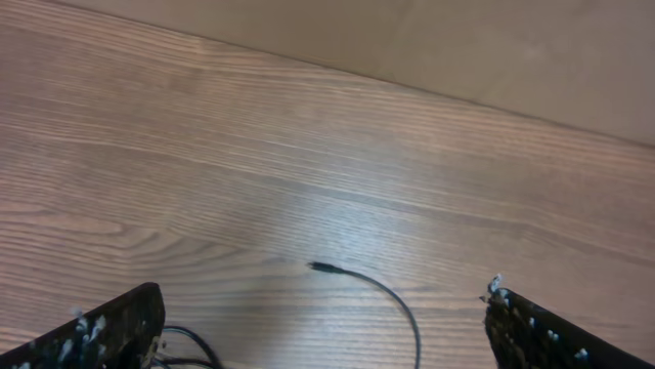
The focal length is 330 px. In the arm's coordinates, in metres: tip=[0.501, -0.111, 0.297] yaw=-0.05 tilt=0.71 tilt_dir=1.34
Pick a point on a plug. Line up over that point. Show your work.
Plug: at (319, 268)
Where the gripper would land: (286, 275)
Error right in the picture ≈ 0.039 m
Error up in the picture ≈ 0.008 m
Picture right, in the arm's axes = (cos(yaw), sin(yaw)) = (cos(-0.05), sin(-0.05)) = (0.999, -0.050)
Picture up, in the arm's axes = (-sin(yaw), cos(yaw)) = (0.050, 0.999)
Move = error right × picture right + error up × picture up = 0.039 × (0.999, -0.050) + 0.008 × (0.050, 0.999) = (0.039, 0.006) m
New position = tip + move = (0.501, -0.111) + (0.039, 0.006) = (0.540, -0.105) m
Length of the move = √(0.039² + 0.006²) = 0.039 m
Already lined up (within 0.02 m)? 0.039 ≥ 0.02, so no
